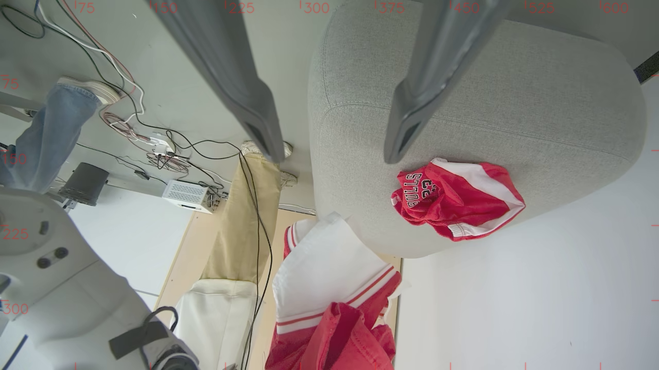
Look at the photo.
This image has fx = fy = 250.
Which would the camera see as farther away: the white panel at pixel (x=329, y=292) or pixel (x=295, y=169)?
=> pixel (x=295, y=169)
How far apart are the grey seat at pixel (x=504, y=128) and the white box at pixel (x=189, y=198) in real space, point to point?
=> 217 cm
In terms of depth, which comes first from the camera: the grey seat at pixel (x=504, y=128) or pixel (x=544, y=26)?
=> the grey seat at pixel (x=504, y=128)
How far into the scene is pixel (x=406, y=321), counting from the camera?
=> 156 cm
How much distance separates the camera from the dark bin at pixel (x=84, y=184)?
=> 211 cm
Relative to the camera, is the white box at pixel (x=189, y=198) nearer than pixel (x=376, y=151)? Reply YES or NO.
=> NO
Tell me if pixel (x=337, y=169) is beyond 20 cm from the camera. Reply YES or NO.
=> YES
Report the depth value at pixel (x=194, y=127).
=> 123 cm
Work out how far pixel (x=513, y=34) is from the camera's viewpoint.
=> 42 cm
